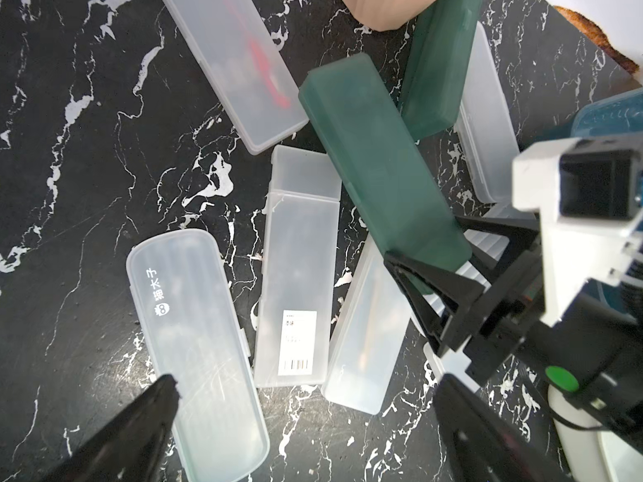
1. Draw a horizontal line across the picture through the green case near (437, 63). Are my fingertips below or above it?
Below.
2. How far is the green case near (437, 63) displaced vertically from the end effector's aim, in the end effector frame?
Up 0.104m.
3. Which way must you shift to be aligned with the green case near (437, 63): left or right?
Right.
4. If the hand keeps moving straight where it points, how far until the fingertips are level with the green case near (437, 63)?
About 0.257m.
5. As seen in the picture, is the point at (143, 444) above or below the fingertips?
Below.
